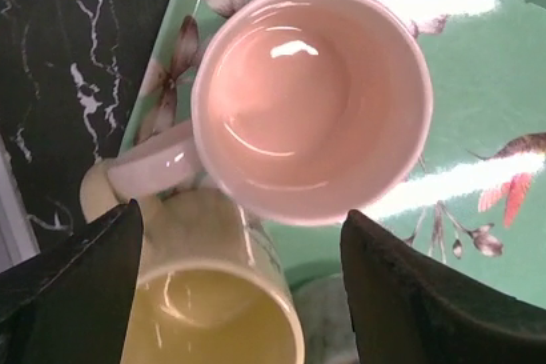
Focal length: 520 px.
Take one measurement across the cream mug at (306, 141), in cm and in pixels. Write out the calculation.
Actual span ~ 8.3 cm
Opposite edges: (202, 57), (377, 199)
Apparent span = sqrt((377 - 202)**2 + (199 - 57)**2) = 225 px
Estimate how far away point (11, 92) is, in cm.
27.0
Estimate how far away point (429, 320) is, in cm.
7.8
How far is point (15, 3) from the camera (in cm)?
26.1
